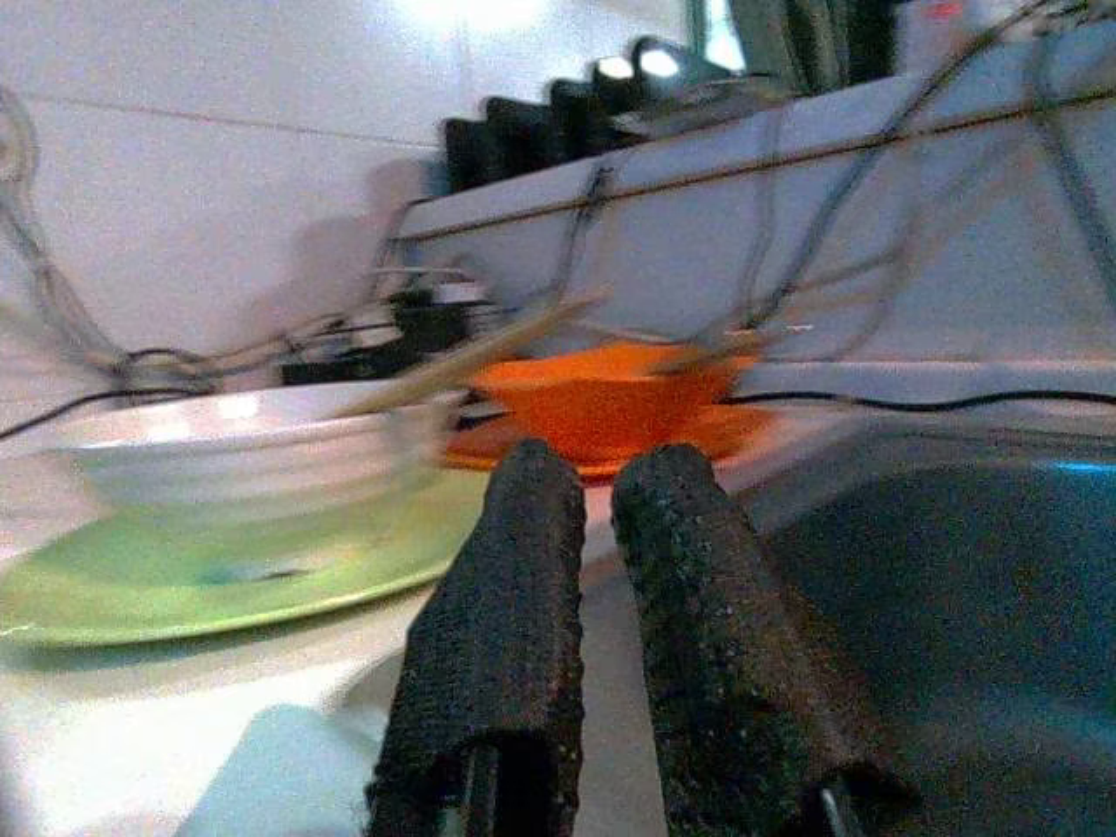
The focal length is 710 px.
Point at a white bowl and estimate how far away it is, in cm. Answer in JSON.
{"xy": [265, 454], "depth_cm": 23.1}
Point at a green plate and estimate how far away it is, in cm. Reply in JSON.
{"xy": [358, 553], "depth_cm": 28.7}
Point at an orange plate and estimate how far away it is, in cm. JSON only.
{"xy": [719, 431], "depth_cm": 42.5}
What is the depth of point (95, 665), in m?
0.22
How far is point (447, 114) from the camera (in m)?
0.93
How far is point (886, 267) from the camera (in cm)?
48.5
